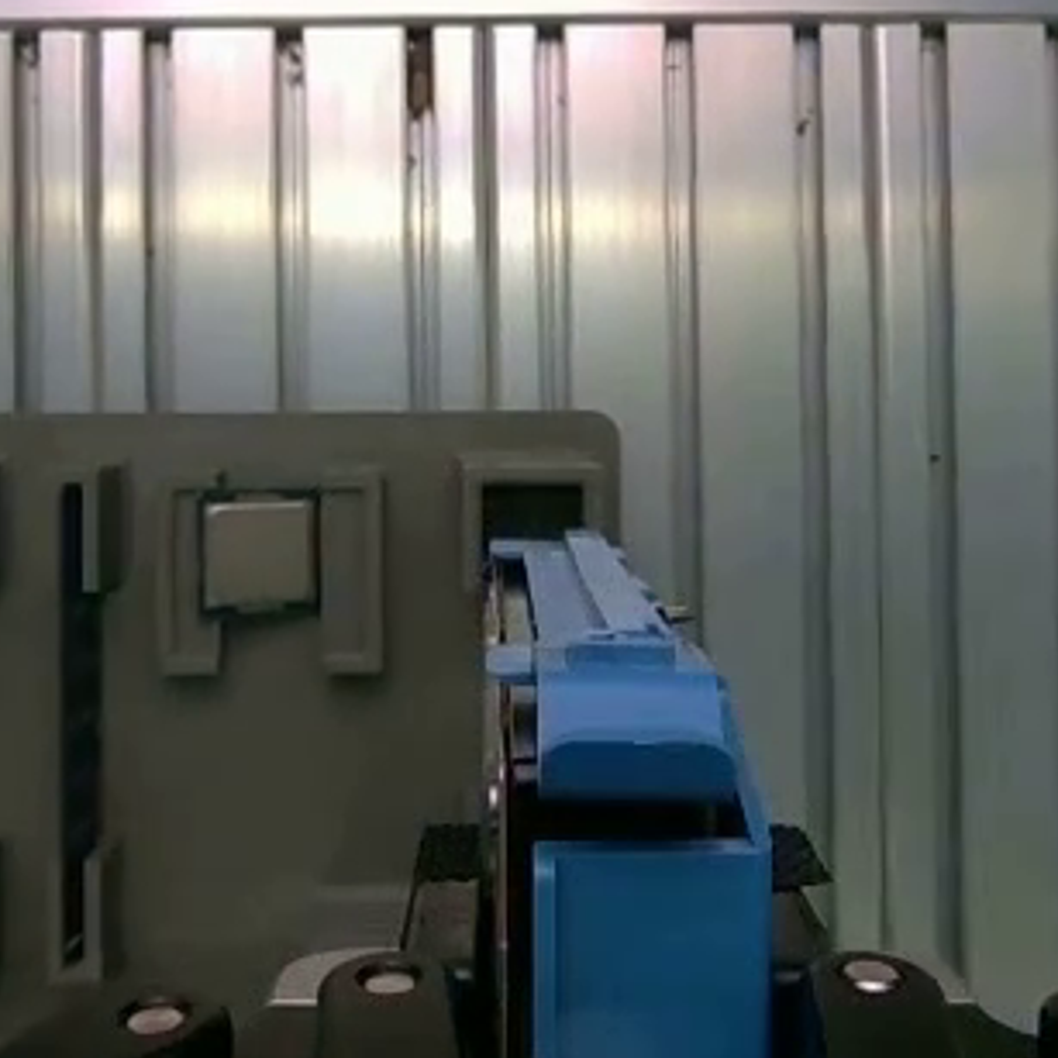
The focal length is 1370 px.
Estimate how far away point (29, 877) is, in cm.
40.2
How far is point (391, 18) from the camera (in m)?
0.42
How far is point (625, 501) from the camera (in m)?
0.42
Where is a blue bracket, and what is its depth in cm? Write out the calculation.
Position in the image: (649, 921)
Opposite edges: (532, 853), (765, 831)
Apparent size = √((765 - 532)² + (853 - 831)²) = 234 px
Physical size ≈ 2.1 cm
Distance = focal length · physical size / apparent size = 1370 · 2.1 / 234 = 12.3 cm
